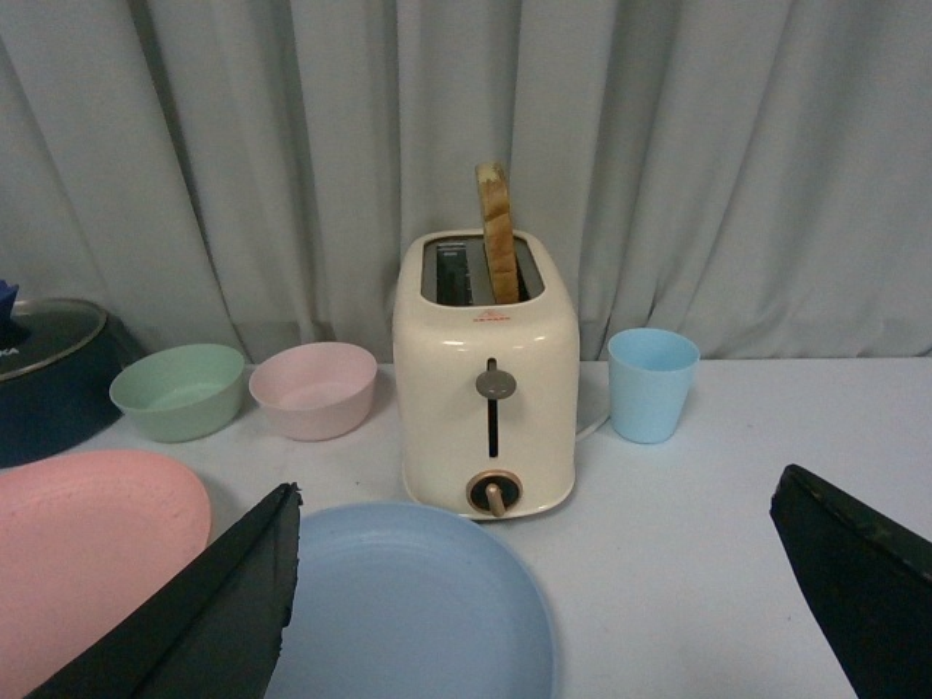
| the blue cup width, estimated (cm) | 6.4 |
